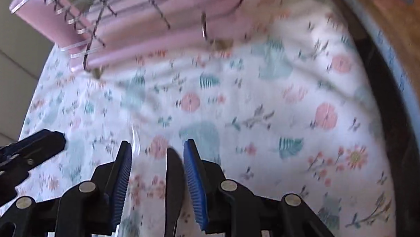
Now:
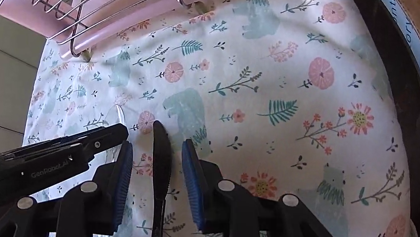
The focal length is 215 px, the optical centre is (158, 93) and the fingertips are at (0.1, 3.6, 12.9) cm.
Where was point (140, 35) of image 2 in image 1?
[157, 61]
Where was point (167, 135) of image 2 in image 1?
[181, 161]
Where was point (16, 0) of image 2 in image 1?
[37, 4]
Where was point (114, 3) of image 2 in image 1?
[135, 26]
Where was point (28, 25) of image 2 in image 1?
[43, 31]
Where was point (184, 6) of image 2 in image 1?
[208, 41]
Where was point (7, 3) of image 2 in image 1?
[27, 5]
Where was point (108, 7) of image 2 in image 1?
[129, 29]
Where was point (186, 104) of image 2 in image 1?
[202, 135]
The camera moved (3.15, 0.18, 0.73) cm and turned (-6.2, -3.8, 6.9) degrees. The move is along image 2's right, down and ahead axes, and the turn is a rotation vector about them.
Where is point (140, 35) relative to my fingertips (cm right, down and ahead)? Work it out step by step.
In image 1: (157, 61)
Lens distortion: small
With the camera's turn undone = (157, 61) rotated by (6.2, 3.8, -6.9) degrees = (166, 36)
Parallax in x = 166 - 140 = 26 px
Pixels from centre = 166 - 158 = 8 px
Depth = (focal length · move right - pixels from centre · move ahead) / parallax = (215 · 3.15 - 8 · 0.73) / 26 = (677.25 - 5.84) / 26 = 671.41 / 26 = 25.8 cm
Right of the camera = (x - centre x) · depth / focal length = (140 - 158) · 25.8 / 215 = -2.2 cm
Down from the camera = (y - centre y) · depth / focal length = (35 - 93) · 25.8 / 215 = -7.0 cm
Offset = (right, down, depth) - fingertips = (-2.2, -7.0, 25.8) - (0.1, 3.6, 12.9) = (-2.3, -10.6, 12.9) cm
Between the fingers? no
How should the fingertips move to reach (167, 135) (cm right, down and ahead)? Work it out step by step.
In image 1: (181, 161)
Lens distortion: small
With the camera's turn undone = (181, 161) rotated by (6.2, 3.8, -6.9) degrees = (201, 133)
Parallax in x = 201 - 167 = 34 px
Pixels from centre = 201 - 158 = 43 px
Depth = (focal length · move right - pixels from centre · move ahead) / parallax = (215 · 3.15 - 43 · 0.73) / 34 = (677.25 - 31.39) / 34 = 645.86 / 34 = 19.0 cm
Right of the camera = (x - centre x) · depth / focal length = (167 - 158) · 19.0 / 215 = 0.8 cm
Down from the camera = (y - centre y) · depth / focal length = (135 - 93) · 19.0 / 215 = 3.7 cm
Offset = (right, down, depth) - fingertips = (0.8, 3.7, 19.0) - (0.1, 3.6, 12.9) = (0.7, 0.1, 6.1) cm
Between the fingers? no
